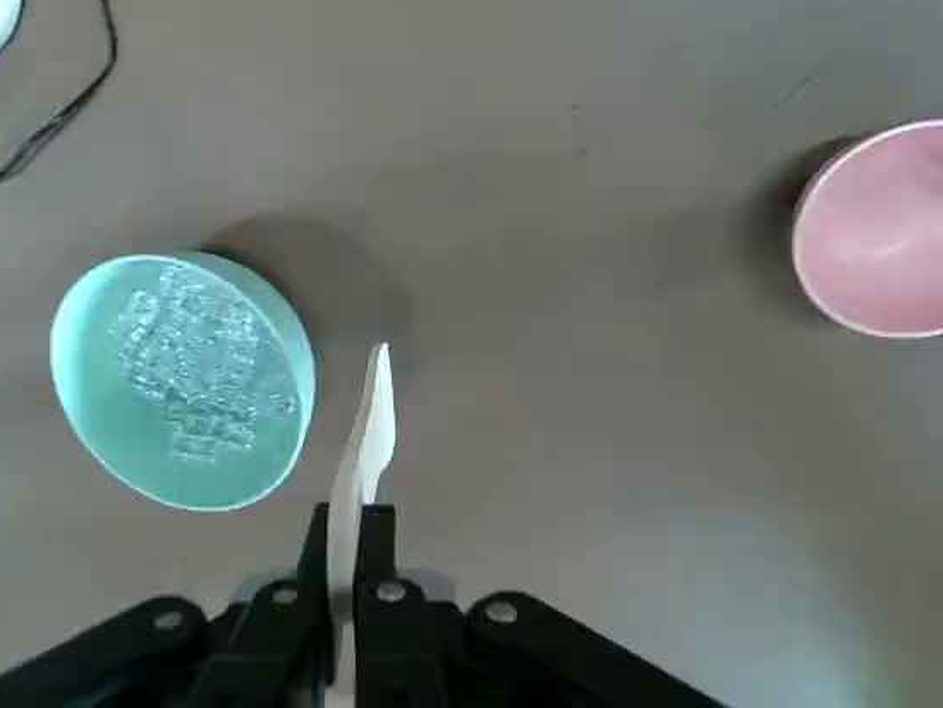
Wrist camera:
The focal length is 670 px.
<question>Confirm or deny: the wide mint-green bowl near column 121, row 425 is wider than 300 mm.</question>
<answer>no</answer>
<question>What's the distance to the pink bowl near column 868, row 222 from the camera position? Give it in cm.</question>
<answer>about 39.7 cm</answer>
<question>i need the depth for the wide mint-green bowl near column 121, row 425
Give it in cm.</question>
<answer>about 51.6 cm</answer>
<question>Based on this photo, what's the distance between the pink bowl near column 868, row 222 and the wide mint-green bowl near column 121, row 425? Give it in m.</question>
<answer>about 0.532 m</answer>
